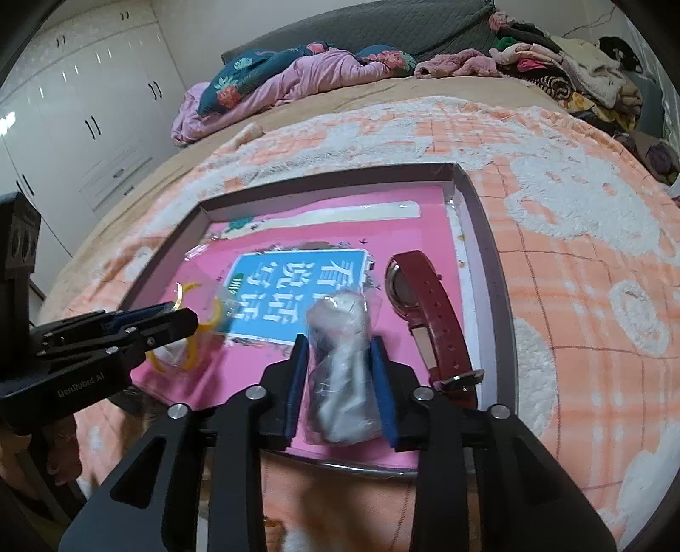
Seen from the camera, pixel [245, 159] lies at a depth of 484 mm.
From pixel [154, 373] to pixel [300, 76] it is 1429 mm.
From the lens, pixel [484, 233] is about 143 mm away.
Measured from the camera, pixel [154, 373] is 170 mm away.
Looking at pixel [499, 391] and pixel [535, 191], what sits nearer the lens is pixel [499, 391].
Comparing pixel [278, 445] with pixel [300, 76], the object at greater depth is pixel [300, 76].
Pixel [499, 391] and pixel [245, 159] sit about 562 mm from each other.
